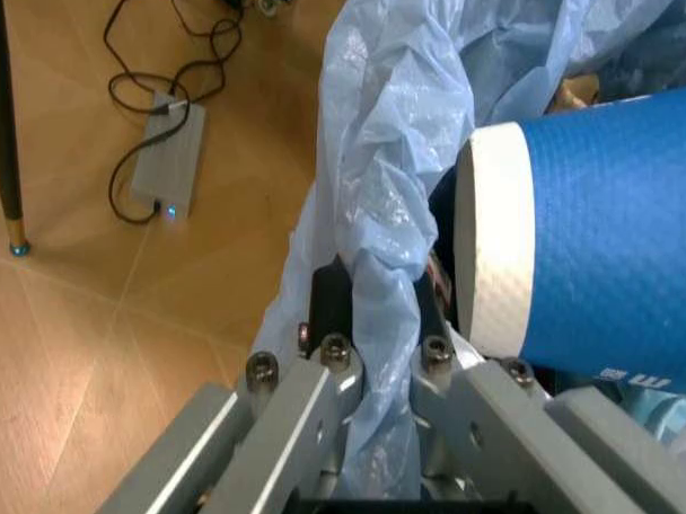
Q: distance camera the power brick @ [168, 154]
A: 941 millimetres
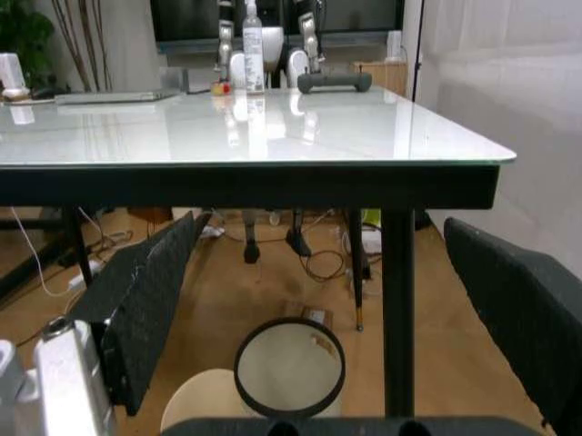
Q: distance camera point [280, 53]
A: 1159 millimetres
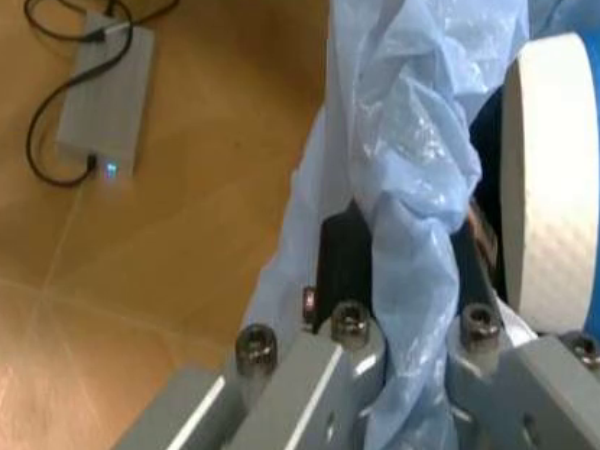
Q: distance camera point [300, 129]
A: 1146 millimetres
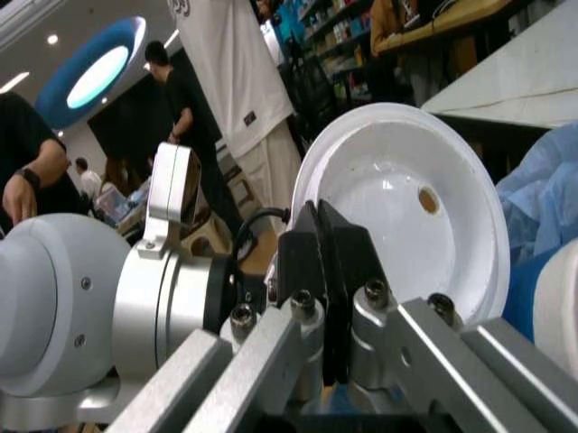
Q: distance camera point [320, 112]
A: 3483 millimetres
